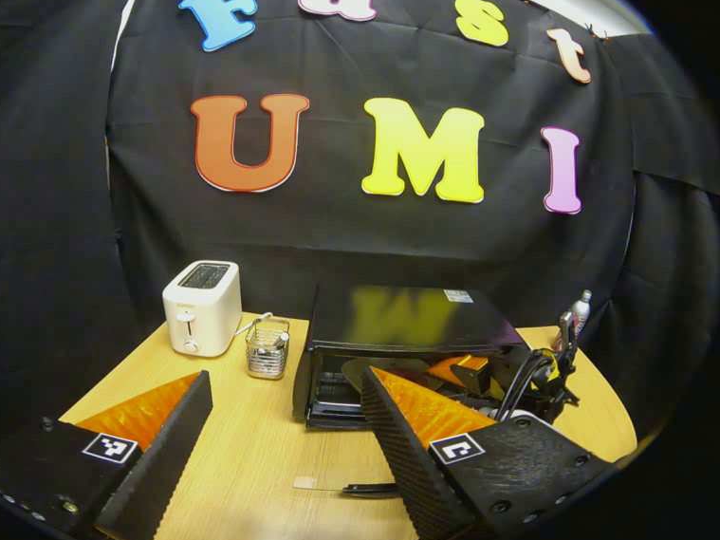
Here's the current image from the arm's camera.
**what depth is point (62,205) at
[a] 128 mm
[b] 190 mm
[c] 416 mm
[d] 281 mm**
c

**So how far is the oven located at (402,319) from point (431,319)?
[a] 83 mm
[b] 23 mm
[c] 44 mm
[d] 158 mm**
c

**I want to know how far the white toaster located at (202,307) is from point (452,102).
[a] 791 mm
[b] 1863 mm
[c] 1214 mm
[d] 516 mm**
a

